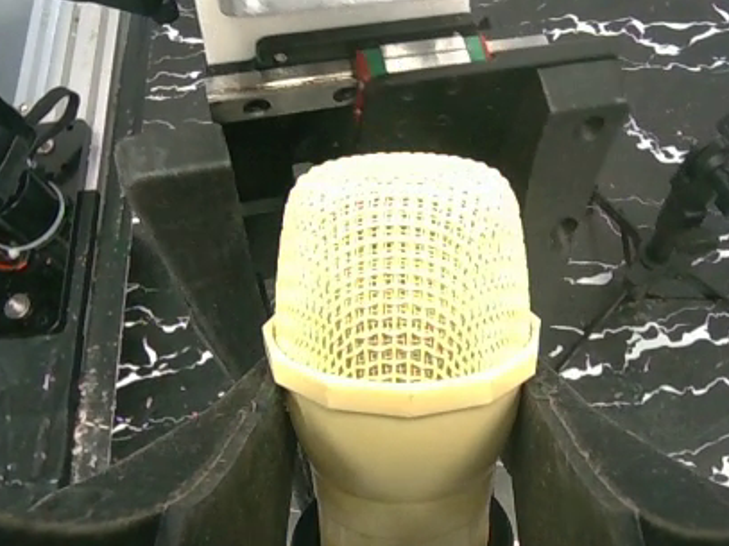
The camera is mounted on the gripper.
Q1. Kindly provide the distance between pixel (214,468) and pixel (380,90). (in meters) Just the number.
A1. 0.092

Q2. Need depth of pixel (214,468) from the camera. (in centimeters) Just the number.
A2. 8.7

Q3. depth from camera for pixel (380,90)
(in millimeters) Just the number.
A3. 150

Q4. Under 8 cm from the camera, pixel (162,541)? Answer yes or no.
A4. yes

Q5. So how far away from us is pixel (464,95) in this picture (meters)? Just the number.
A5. 0.157

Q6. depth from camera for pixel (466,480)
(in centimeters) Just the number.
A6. 12.5

